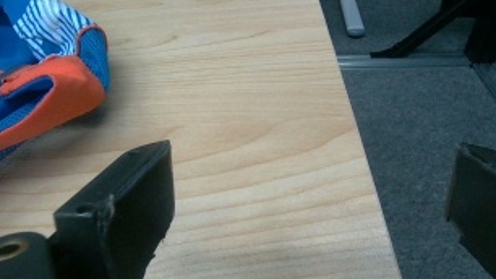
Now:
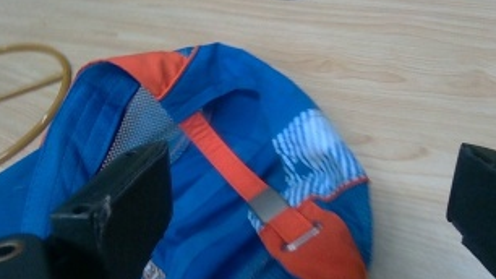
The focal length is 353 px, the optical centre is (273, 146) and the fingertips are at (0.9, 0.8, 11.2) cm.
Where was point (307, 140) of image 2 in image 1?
[41, 12]
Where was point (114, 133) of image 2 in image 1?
out of view
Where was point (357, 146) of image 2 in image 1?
[118, 45]
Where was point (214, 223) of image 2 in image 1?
out of view
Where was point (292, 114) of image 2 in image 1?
[28, 0]
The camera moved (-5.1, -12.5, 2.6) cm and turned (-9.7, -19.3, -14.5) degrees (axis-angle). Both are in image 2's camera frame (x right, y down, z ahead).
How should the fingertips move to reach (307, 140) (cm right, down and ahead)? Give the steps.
Match in image 1: (41, 12)
Lens distortion: small
With the camera's turn undone = (41, 12) rotated by (9.7, 19.3, 14.5) degrees = (216, -76)
Shift in y = -76 - 140 = -216 px
Pixels from centre = -76 - 146 = -222 px
Depth = (focal length * move down - pixels from centre * move ahead) / shift = (353 * (-12.5) - (-222) * 2.6) / (-216) = (-4412.5 - (-577.2)) / (-216) = -3835.3 / (-216) = 17.8 cm
Right of the camera = (x - centre x) * depth / focal length = (307 - 273) * 17.8 / 353 = 1.7 cm
Down from the camera = (y - centre y) * depth / focal length = (140 - 146) * 17.8 / 353 = -0.3 cm
From the fingertips = (right, down, depth) - fingertips = (1.7, -0.3, 17.8) - (0.9, 0.8, 11.2) = (0.8, -1.1, 6.6) cm
Is that point where the fingertips would close? no
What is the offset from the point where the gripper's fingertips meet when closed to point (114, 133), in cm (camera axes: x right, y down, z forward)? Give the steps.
Match in image 1: out of view, so can't triangulate
Depth by eye: about 21.7 cm
Right of the camera = (x - centre x) * depth / focal length = (114 - 273) * 21.7 / 353 = -9.8 cm
Down from the camera = (y - centre y) * depth / focal length = (133 - 146) * 21.7 / 353 = -0.8 cm
From the fingertips = (right, down, depth) - fingertips = (-9.8, -0.8, 21.7) - (0.9, 0.8, 11.2) = (-10.7, -1.6, 10.5) cm
Is that point where the fingertips would close? no
